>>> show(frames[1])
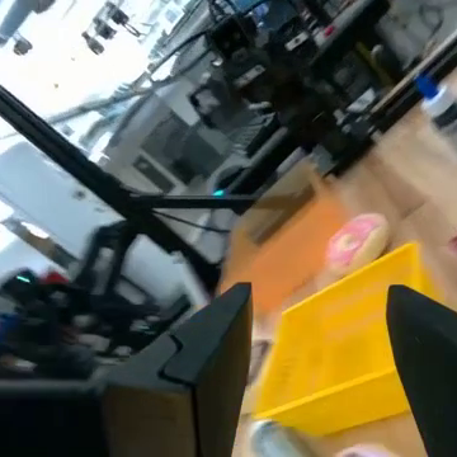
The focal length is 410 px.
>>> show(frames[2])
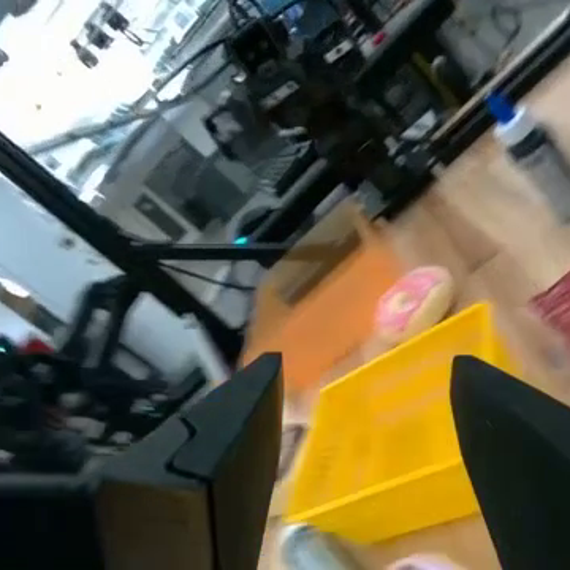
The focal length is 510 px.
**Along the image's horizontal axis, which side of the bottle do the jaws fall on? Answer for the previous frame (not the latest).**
left

